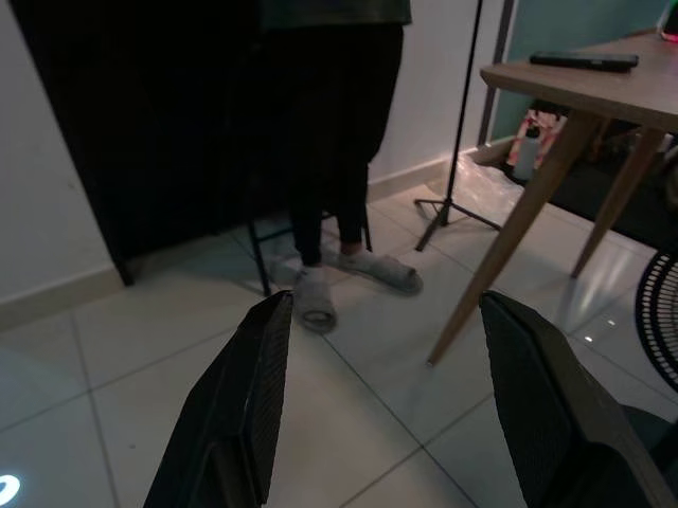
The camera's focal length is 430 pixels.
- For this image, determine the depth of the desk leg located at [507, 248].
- 794 mm
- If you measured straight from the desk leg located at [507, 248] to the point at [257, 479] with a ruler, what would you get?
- 792 mm
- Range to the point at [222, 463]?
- 66 mm
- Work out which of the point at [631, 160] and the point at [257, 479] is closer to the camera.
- the point at [257, 479]
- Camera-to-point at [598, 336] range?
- 1116 mm
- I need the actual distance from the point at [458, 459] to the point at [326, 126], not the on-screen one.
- 743 mm
